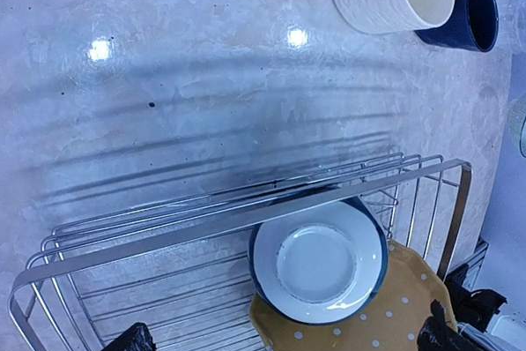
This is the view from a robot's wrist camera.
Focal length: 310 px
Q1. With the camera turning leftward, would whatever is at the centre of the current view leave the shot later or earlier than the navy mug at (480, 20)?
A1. Later

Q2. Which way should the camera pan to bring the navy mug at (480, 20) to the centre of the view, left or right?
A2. Right

